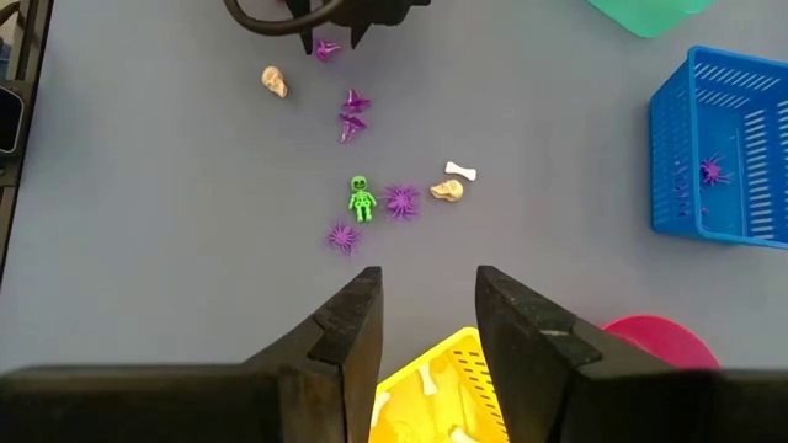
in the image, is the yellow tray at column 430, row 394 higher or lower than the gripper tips lower
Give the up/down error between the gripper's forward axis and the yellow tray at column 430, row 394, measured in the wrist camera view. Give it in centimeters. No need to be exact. down: 16 cm
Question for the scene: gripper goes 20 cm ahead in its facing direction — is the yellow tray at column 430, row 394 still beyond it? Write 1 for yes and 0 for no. 0
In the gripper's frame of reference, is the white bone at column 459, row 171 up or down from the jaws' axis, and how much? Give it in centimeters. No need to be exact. down: 2 cm
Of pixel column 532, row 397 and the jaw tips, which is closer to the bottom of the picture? pixel column 532, row 397
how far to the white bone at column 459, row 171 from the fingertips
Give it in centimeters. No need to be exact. 22 cm
